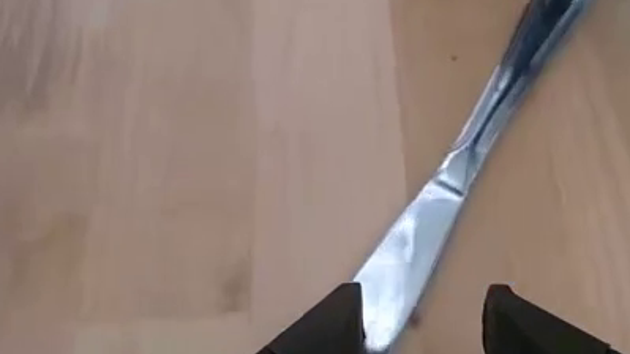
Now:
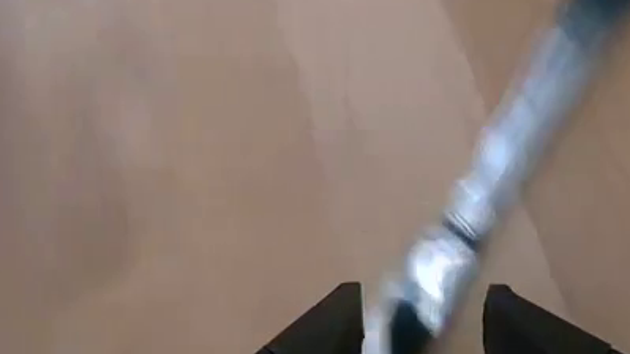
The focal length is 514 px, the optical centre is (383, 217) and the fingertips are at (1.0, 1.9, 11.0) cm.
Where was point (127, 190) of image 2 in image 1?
[80, 69]
